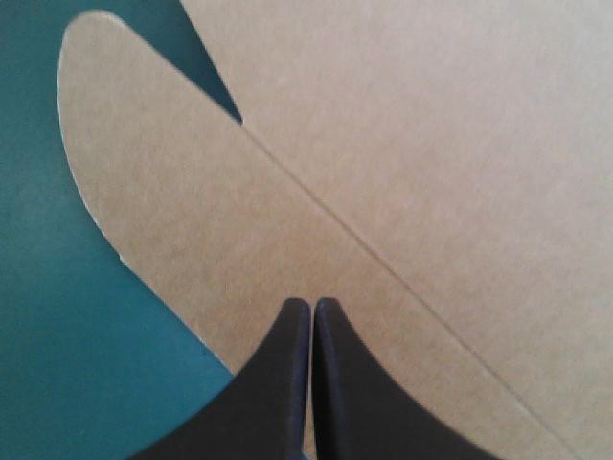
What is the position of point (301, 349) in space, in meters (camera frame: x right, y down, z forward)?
(-0.001, 0.028, 0.093)

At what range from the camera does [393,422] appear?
6.9 centimetres

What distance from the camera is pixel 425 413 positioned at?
0.07m

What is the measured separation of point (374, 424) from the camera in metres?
0.07

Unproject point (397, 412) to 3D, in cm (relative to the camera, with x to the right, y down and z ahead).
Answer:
(1.4, 3.1, 7.2)

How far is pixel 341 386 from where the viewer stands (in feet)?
0.26

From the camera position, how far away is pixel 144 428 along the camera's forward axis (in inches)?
9.08

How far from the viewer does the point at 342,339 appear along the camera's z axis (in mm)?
96

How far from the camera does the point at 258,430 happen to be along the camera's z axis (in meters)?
0.07

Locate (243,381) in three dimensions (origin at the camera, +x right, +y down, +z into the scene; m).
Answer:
(-0.010, 0.030, 0.081)

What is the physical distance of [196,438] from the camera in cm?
6.3

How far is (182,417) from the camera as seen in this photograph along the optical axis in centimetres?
23.0
